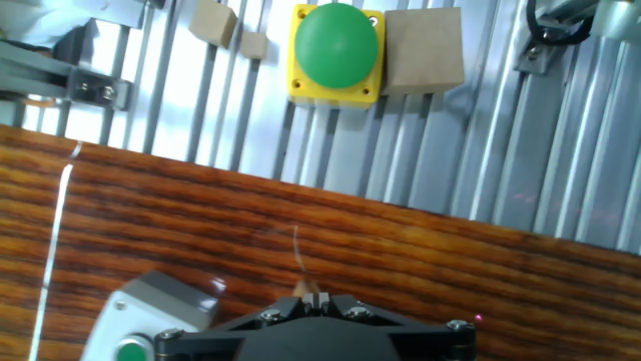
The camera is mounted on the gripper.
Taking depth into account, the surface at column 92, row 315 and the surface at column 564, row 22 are 48.2 centimetres apart.
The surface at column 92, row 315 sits 40.1 centimetres from the camera.
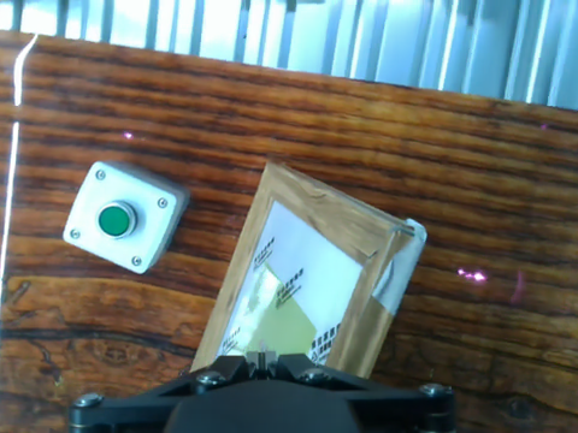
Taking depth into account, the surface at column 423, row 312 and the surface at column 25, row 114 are 40.3 centimetres apart.
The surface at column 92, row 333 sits 50.9 centimetres from the camera.
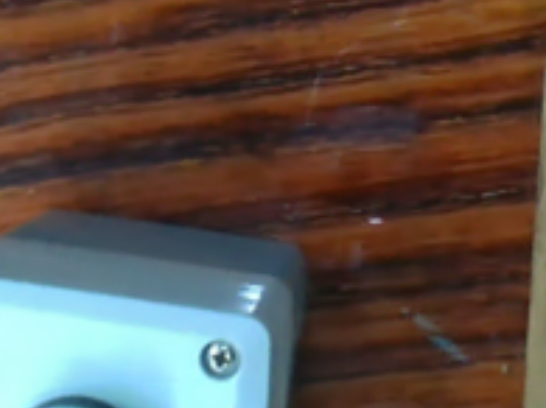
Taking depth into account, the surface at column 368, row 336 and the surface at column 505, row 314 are 3.5 centimetres apart.
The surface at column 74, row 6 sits 31.6 centimetres from the camera.
